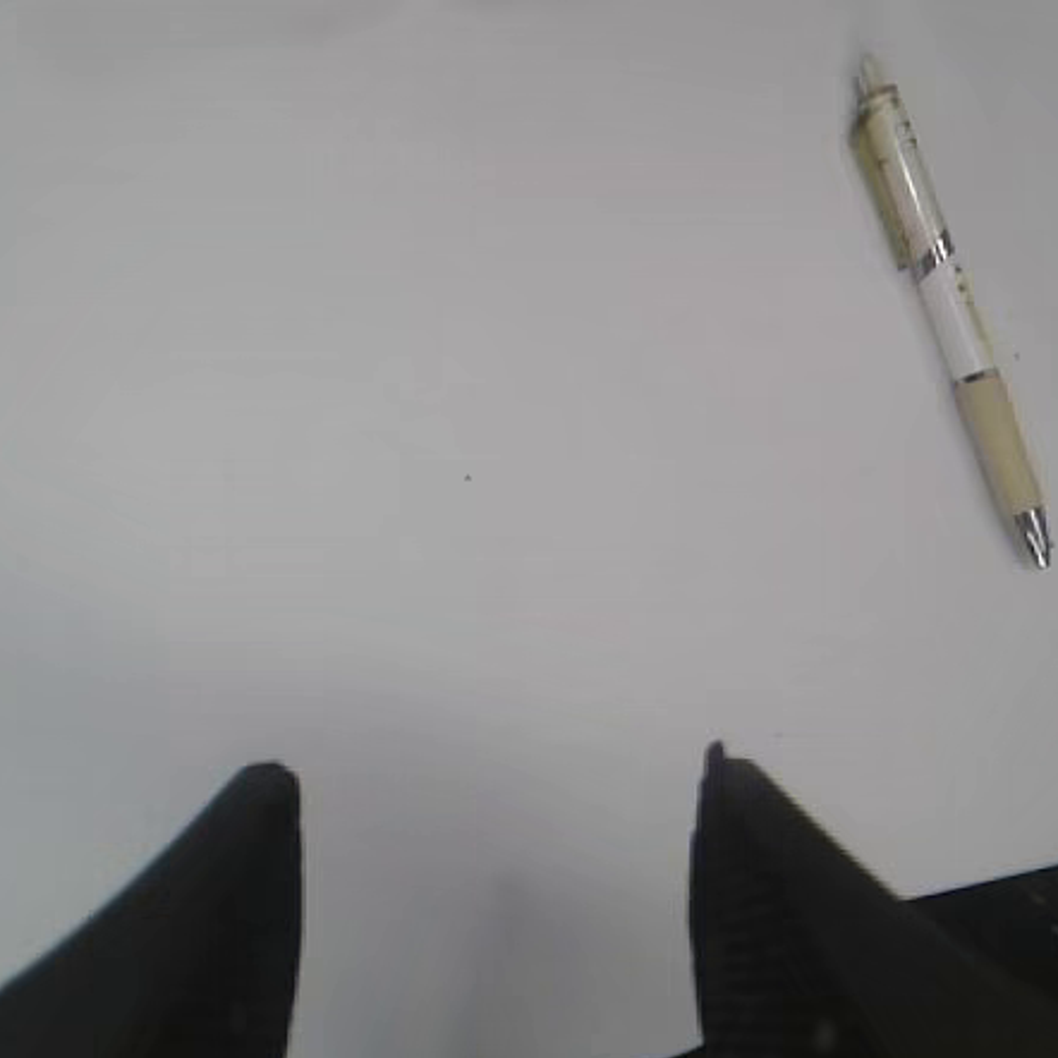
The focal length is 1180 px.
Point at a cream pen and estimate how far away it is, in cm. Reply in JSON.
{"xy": [949, 300], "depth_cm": 32.1}
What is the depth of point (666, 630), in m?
0.314
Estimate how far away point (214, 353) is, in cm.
30.9
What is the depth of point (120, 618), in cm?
30.1
